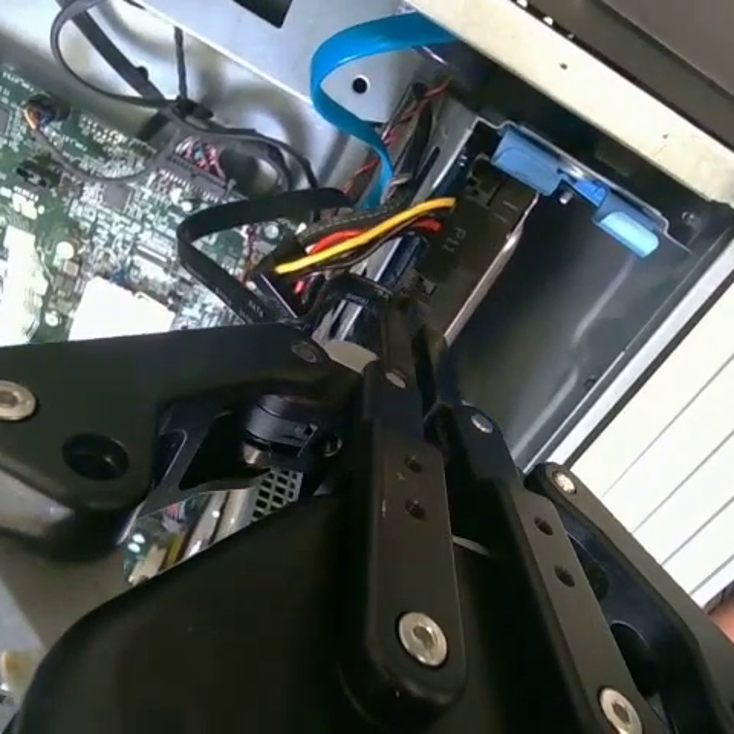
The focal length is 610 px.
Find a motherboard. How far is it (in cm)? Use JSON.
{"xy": [16, 251], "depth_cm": 29.9}
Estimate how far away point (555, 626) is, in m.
0.07
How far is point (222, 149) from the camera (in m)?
0.27
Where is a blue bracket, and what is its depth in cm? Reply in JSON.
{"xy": [531, 164], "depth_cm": 14.3}
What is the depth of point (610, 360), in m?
0.18
